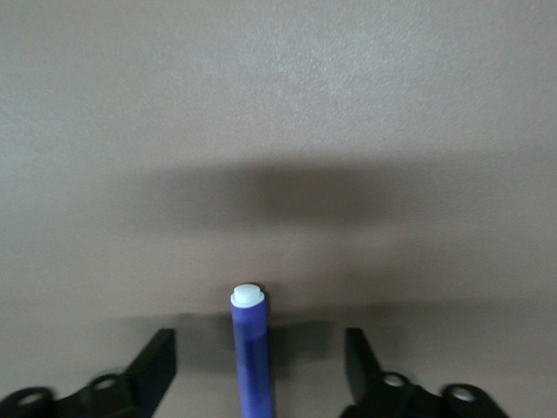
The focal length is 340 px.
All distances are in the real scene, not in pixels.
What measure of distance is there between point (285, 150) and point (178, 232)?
61mm

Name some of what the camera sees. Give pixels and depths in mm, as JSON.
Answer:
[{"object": "dark purple pen", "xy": [252, 348], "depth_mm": 150}]

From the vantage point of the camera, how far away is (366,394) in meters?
0.102

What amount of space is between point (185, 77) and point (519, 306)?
171 millimetres

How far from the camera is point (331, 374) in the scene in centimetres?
16.1

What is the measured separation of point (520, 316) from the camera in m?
0.145

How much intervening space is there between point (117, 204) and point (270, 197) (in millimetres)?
71

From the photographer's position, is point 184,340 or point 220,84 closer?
point 220,84

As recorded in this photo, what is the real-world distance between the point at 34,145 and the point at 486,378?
23.2 centimetres

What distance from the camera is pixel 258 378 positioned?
0.155 metres

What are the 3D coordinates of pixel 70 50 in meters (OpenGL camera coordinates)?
(-0.088, 0.068, -0.140)

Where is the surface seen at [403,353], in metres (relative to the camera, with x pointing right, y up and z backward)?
(0.056, -0.065, -0.155)

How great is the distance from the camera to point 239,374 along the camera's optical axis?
6.21 inches

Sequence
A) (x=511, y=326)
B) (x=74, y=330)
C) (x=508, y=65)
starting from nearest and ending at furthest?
(x=508, y=65), (x=511, y=326), (x=74, y=330)

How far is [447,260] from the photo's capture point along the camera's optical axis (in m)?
0.143

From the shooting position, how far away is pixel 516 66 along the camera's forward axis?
0.407ft

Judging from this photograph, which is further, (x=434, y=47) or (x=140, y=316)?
(x=140, y=316)

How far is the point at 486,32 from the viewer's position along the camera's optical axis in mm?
123
